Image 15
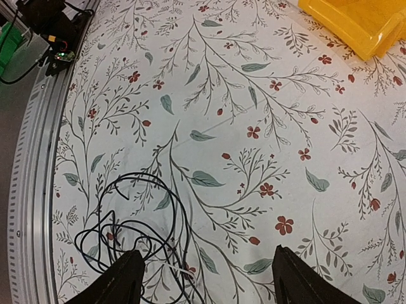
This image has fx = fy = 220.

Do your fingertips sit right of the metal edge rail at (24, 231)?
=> yes
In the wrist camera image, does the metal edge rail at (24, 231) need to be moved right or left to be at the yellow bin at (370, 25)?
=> right
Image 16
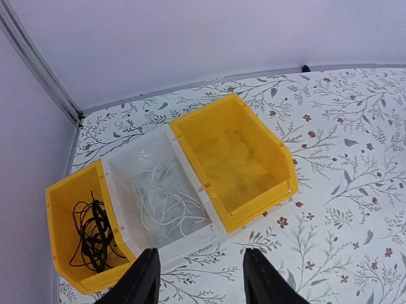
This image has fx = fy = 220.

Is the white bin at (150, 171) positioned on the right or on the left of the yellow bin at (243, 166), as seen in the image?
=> left
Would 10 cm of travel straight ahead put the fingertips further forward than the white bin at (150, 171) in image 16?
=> no
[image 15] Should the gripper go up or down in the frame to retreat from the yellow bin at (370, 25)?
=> down
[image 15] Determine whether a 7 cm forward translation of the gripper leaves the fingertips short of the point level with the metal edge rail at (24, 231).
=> yes
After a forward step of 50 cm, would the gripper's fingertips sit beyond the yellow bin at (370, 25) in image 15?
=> yes
